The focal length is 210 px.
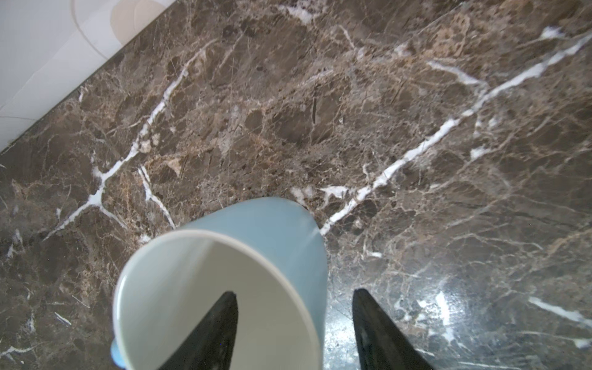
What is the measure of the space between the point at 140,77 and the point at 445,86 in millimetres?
243

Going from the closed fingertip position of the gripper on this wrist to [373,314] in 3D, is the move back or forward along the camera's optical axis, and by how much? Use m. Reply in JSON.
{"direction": "back", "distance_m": 0.019}

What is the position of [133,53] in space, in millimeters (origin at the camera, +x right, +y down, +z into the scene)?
(-142, -107, 182)

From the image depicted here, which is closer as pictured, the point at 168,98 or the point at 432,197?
the point at 432,197

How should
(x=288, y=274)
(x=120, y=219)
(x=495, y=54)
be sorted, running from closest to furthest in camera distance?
(x=288, y=274) → (x=495, y=54) → (x=120, y=219)

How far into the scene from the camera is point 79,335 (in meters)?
0.247

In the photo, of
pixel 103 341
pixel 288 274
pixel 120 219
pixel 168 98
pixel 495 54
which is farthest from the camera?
pixel 103 341

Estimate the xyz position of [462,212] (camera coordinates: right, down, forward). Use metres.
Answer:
(0.116, 0.019, 0.144)

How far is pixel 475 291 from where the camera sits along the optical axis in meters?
0.149

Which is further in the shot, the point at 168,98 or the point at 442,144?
the point at 168,98

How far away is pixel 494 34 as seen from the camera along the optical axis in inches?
5.01

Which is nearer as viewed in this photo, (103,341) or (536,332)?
(536,332)

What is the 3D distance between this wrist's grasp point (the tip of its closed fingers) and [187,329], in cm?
5.6

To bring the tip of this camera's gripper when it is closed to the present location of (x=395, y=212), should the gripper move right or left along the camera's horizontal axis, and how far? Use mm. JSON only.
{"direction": "right", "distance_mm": 74}

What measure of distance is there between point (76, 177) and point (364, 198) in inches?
11.24

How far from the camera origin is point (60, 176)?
21.9cm

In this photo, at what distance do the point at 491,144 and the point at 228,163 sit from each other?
0.190 m

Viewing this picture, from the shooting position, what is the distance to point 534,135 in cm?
13.0

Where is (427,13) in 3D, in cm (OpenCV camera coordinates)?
(8.5, -10.2, 13.3)

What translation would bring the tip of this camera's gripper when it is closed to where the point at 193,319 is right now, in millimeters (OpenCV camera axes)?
(-52, 15, 12)

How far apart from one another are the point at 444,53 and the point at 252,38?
134 mm

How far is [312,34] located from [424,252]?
0.169 metres

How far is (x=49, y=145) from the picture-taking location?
216mm

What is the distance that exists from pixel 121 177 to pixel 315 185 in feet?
0.624

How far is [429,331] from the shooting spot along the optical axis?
0.523 feet

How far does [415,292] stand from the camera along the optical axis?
0.518 feet

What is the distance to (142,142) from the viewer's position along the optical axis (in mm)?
192
